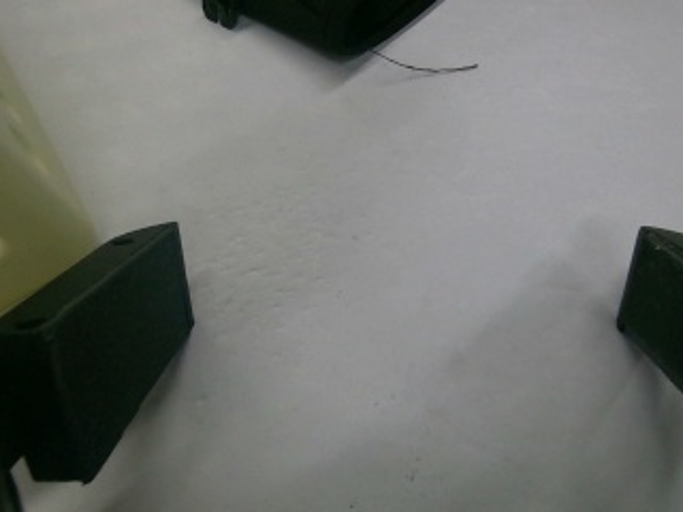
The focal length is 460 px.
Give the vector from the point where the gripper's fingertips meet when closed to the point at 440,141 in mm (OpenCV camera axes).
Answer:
(7, -31, 6)

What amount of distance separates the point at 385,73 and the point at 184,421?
9.9 centimetres

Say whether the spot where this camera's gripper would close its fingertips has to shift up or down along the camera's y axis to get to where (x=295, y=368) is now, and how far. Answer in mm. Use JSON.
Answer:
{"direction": "down", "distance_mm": 21}

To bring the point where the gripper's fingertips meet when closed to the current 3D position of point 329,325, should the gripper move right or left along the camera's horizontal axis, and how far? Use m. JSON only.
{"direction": "left", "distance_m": 0.021}

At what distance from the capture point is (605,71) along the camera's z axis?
12.5 centimetres

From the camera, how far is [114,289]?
0.227 feet

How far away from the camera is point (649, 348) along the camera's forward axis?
0.249 feet

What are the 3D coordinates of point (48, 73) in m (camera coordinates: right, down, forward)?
(-0.079, -0.049, 0.131)

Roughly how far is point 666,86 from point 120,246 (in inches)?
5.58

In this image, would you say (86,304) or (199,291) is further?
(199,291)

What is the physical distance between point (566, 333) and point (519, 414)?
2.0cm

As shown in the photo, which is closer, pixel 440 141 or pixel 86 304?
pixel 86 304

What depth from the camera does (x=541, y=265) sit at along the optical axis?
101 mm

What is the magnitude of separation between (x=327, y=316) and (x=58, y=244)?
0.183ft

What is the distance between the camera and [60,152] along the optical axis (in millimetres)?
120

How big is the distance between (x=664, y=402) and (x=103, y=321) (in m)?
0.102

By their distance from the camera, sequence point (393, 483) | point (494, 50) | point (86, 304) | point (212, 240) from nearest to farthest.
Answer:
point (86, 304) → point (393, 483) → point (212, 240) → point (494, 50)

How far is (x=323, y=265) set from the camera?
10.4 cm

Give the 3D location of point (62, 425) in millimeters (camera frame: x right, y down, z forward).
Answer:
(-35, 21, 60)

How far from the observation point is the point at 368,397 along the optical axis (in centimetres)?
9.2

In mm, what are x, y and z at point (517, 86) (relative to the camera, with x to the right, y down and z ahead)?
(48, -46, 123)

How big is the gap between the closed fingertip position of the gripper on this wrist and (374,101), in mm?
46

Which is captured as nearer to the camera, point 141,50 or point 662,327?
point 662,327

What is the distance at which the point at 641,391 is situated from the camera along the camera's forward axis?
0.089m

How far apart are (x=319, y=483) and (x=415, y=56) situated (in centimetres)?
11.0

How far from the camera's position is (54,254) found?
98 millimetres

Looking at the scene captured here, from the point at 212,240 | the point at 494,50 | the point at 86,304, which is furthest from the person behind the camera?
the point at 494,50
